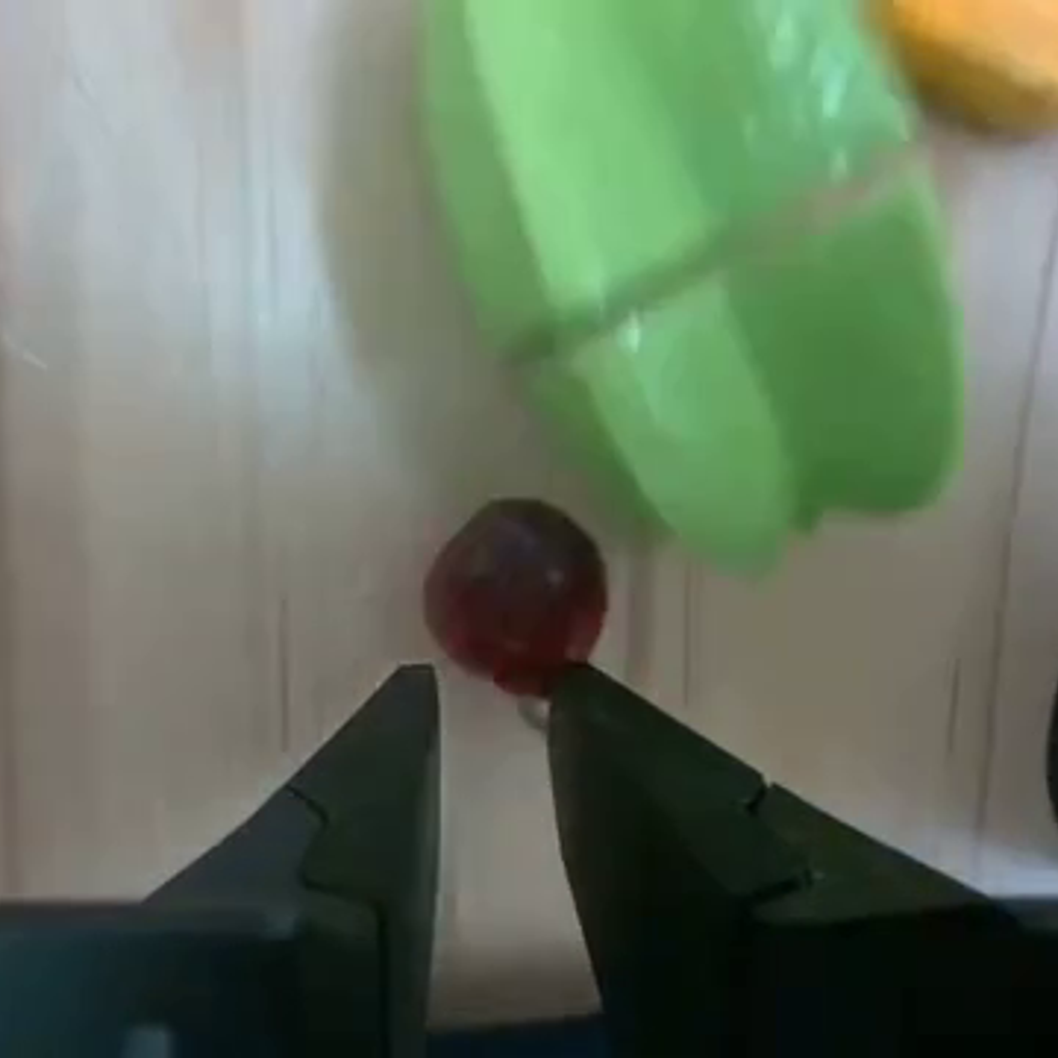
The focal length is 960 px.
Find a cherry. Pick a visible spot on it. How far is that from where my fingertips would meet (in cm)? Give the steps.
Where the fingertips would meet: at (496, 698), depth ~ 10.9 cm
Cherry: at (515, 589), depth ~ 11.2 cm
Ahead = object depth - fingertip depth = 11.2 - 10.9 = 0.3 cm
Right of the fingertips ~ 0.2 cm
Down from the fingertips ~ -1.2 cm
Distance = sqrt(ahead**2 + right**2 + down**2) = sqrt(0.3**2 + 0.2**2 + (-1.2)**2) = 1.3 cm
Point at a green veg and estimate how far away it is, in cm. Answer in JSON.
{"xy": [695, 265], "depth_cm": 8.4}
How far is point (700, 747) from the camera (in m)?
0.082
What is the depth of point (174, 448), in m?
0.103
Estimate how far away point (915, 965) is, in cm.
4.1
